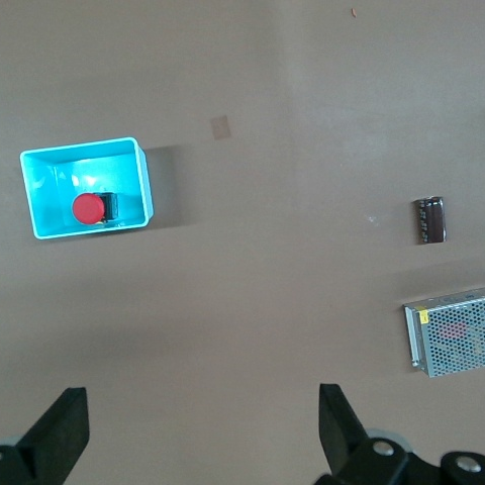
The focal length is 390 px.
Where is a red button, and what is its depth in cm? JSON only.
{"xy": [89, 204], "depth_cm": 46.9}
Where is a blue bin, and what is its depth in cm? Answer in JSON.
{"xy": [60, 174], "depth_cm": 54.4}
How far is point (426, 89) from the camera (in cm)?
52.7
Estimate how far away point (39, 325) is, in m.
0.572
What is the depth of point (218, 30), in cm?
51.8
